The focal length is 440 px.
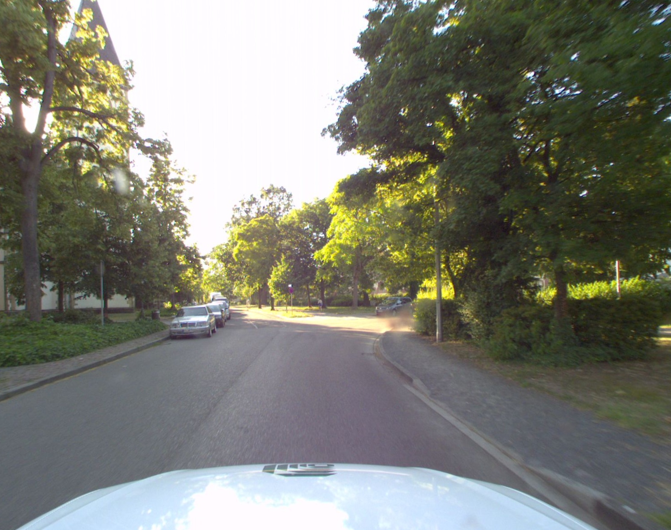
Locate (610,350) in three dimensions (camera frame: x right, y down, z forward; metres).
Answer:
(5.34, 1.68, 9.11)

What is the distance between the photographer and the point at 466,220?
31.2 feet

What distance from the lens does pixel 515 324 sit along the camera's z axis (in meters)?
10.2

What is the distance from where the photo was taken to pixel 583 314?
10.1 meters

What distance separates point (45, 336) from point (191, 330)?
6229 mm

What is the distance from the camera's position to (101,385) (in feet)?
25.5

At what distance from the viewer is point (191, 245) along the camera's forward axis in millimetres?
41816

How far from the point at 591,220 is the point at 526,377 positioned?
3.60 meters

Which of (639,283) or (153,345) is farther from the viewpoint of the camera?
(639,283)

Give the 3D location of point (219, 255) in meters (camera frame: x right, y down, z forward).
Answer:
(-19.10, -1.48, 70.05)

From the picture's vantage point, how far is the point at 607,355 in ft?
29.3

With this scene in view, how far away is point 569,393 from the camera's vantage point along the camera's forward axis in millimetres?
6370

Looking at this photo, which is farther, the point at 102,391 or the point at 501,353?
the point at 501,353

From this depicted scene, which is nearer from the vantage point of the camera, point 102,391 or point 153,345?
point 102,391

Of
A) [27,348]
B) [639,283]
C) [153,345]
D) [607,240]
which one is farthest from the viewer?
[639,283]

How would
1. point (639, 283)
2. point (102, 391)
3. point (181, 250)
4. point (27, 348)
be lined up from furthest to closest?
point (181, 250) > point (639, 283) > point (27, 348) > point (102, 391)

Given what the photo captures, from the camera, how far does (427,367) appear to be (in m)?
9.41

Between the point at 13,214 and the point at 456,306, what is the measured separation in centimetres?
1600

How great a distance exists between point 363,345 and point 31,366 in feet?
32.8

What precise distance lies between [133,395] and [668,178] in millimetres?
9738

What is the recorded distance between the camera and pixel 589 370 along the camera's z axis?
810cm

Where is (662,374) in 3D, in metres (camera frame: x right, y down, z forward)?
(5.30, 1.80, 7.67)

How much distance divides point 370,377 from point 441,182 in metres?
4.03
